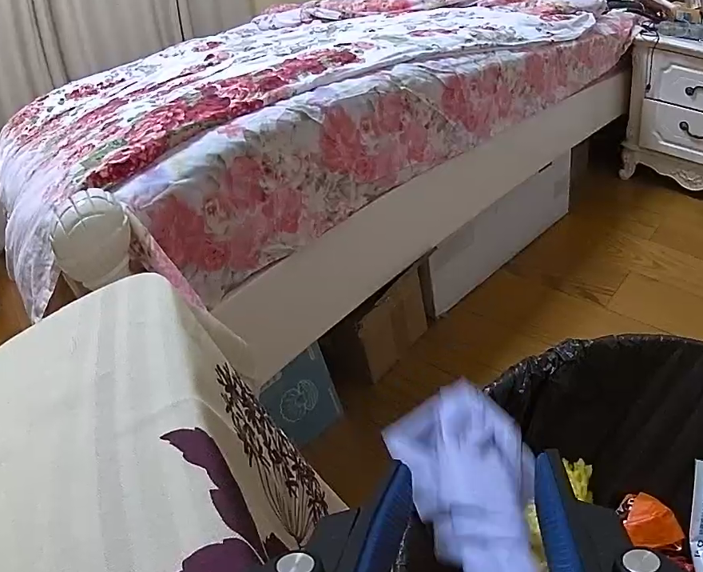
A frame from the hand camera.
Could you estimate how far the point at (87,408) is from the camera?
21.0 centimeters
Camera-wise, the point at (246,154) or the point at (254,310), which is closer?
the point at (246,154)
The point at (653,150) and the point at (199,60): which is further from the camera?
the point at (653,150)
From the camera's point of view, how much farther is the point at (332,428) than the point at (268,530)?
75.7 centimeters
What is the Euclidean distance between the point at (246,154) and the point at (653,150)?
142.7 centimeters
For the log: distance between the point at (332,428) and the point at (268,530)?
77.7 centimeters
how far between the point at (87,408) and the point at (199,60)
120.2 centimeters
